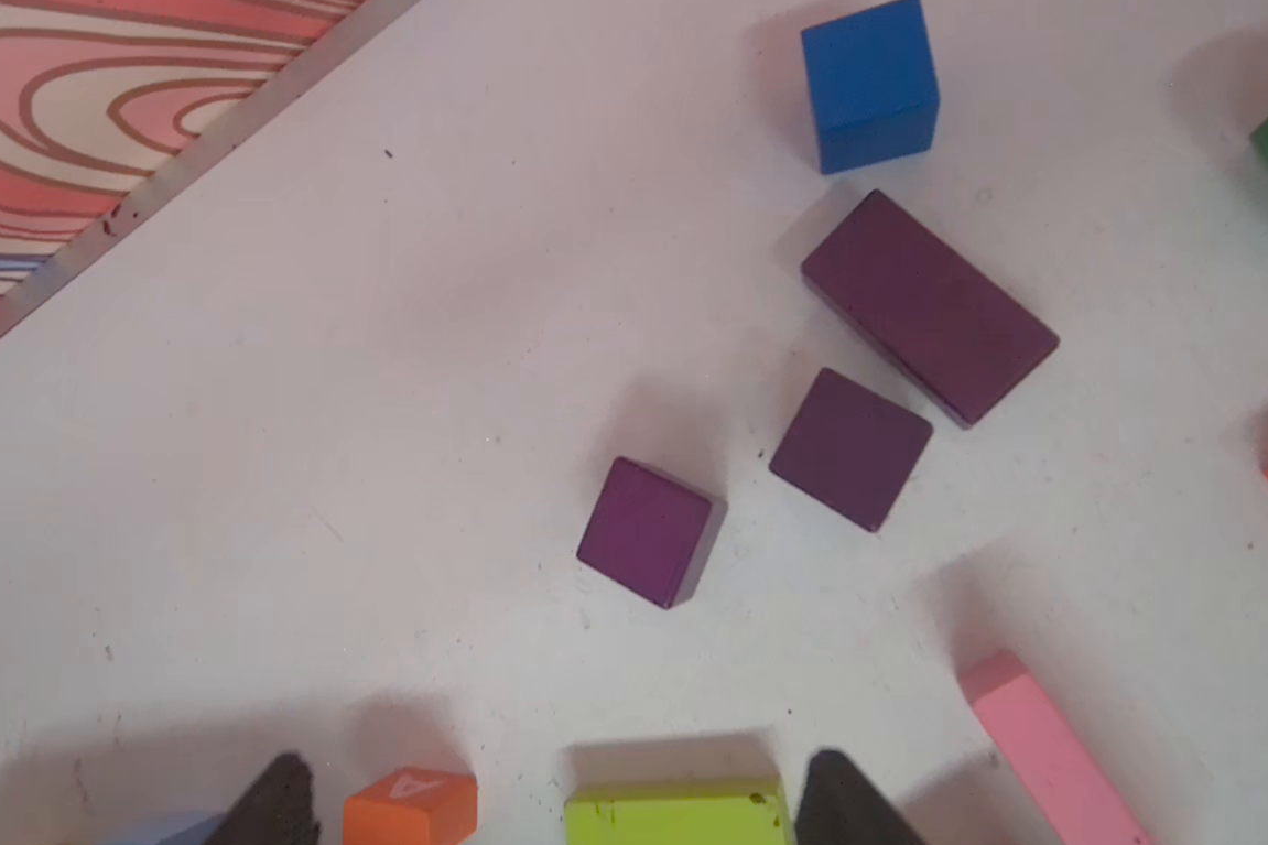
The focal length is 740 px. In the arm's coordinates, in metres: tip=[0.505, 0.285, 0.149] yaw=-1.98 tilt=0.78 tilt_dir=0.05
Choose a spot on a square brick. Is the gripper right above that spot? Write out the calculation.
Square brick: pixel (645, 545)
Going straight down, the gripper lands at: (743, 660)
Gap right in the picture ≈ -0.021 m
Gap up in the picture ≈ 0.030 m
Picture right, in the arm's axes = (cos(yaw), sin(yaw)) = (cos(-1.98), sin(-1.98)) = (-0.398, -0.917)
Picture up, in the arm's axes = (-sin(yaw), cos(yaw)) = (0.917, -0.398)
Move = gap right * picture right + gap up * picture up = -0.021 * (-0.398, -0.917) + 0.030 * (0.917, -0.398) = (0.036, 0.007) m
Target = tip + move = (0.505, 0.285) + (0.036, 0.007) = (0.541, 0.292) m
Distance to move = sqrt(0.036^2 + 0.007^2) = 0.037 m
Lined up (within 0.02 m)? 0.037 >= 0.02, so no
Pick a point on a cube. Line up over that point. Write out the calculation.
Cube: pixel (866, 54)
Going straight down, the gripper lands at: (743, 660)
Gap right in the picture ≈ 0.045 m
Gap up in the picture ≈ 0.152 m
Picture right, in the arm's axes = (cos(yaw), sin(yaw)) = (cos(-1.98), sin(-1.98)) = (-0.398, -0.917)
Picture up, in the arm's axes = (-sin(yaw), cos(yaw)) = (0.917, -0.398)
Move = gap right * picture right + gap up * picture up = 0.045 * (-0.398, -0.917) + 0.152 * (0.917, -0.398) = (0.121, -0.102) m
Target = tip + move = (0.505, 0.285) + (0.121, -0.102) = (0.626, 0.183) m
Distance to move = sqrt(0.121^2 + (-0.102)^2) = 0.158 m
Lined up before the move (within 0.02 m)? 0.158 >= 0.02, so no
